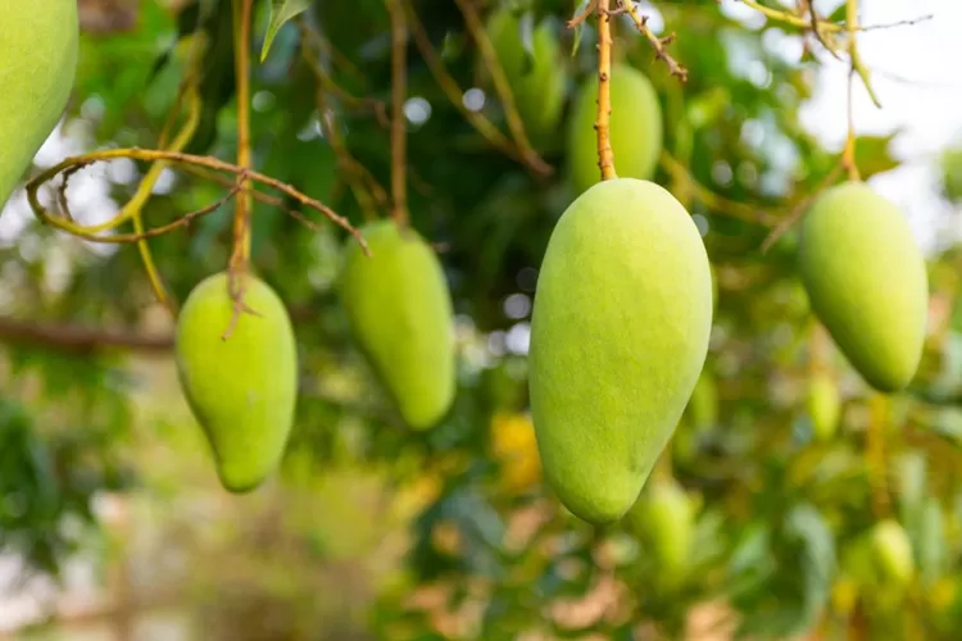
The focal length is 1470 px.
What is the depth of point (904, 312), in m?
0.665
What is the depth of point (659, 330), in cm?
56.1
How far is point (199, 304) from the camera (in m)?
0.673
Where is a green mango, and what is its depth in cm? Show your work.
Position in the image: (616, 342)
Opposite edges: (590, 522), (639, 181)
Apparent size = sqrt((639 - 590)^2 + (522 - 181)^2) = 345 px
True size ≈ 13.2 cm
Distance = focal length * true size / apparent size = 1470 * 13.2 / 345 = 56.2 cm
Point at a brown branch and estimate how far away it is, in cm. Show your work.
Position in the image: (177, 160)
Opposite edges: (33, 178), (359, 232)
Apparent size = sqrt((359 - 33)^2 + (232 - 178)^2) = 330 px
True size ≈ 14.1 cm
Distance = focal length * true size / apparent size = 1470 * 14.1 / 330 = 62.8 cm
